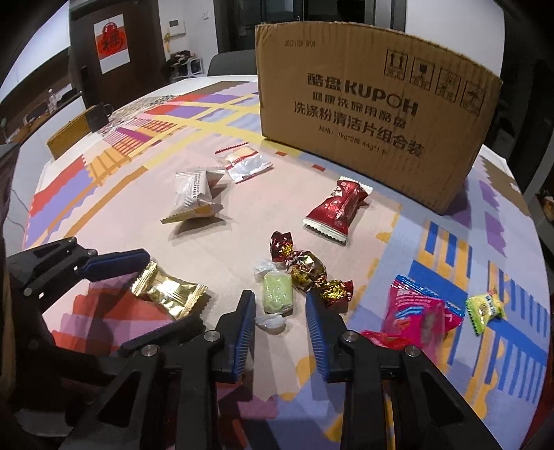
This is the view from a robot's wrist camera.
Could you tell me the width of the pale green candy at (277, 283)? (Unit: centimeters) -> 1.7cm.
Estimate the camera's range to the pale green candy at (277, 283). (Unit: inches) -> 4.9in.
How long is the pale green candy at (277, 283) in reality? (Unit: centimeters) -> 2.5cm.
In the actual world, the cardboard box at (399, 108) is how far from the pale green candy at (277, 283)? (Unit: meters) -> 0.161m.
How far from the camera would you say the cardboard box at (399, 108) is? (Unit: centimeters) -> 12.7cm.
